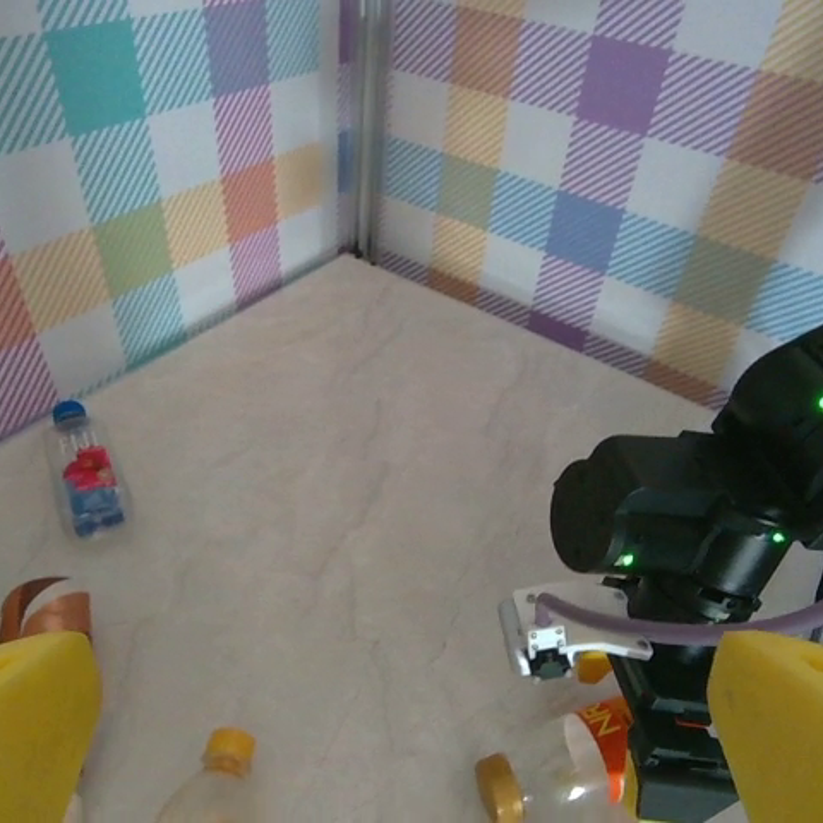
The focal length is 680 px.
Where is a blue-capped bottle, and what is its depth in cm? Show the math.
Position in the image: (93, 501)
Endpoints: (53, 478), (114, 458)
Size in the image = sqrt((114 - 53)^2 + (478 - 458)^2) = 64 px
True size: about 5.2 cm
Distance from the camera = focal length * true size / size in the image = 680 * 5.2 / 64 = 55.2 cm
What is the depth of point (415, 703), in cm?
49.6
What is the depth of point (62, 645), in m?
0.09
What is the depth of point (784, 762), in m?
0.08
